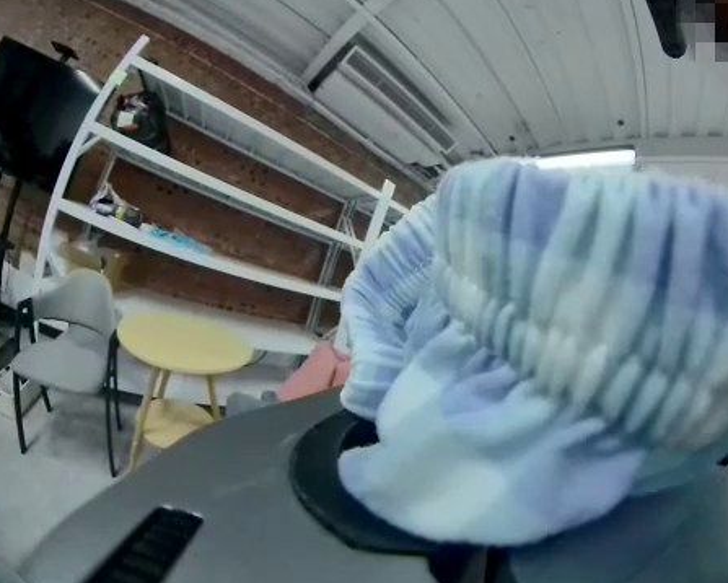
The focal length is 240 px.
Q1. how far away is pixel (241,83) from the camera in this shot
Give it in m.
A1. 1.63m

Q2. What's the camera depth reading for pixel (298,75)? Give it in m.
A2. 1.78m

Q3. distance from pixel (201,266) to pixel (241,83)? Give it in m.
A3. 1.53m

Q4. how far away is pixel (246,289) from the camera in this shot
Give it in m.
A4. 2.11m

Q5. How far is pixel (201,266) from me, looking through this camera? Give it in m.
A5. 1.89m

Q6. Could you estimate how much farther pixel (261,308) is from the camera than pixel (333,349)? Give it in m.
A6. 1.04m

Q7. Give me the depth of pixel (313,246). Give it in m.
A7. 2.34m

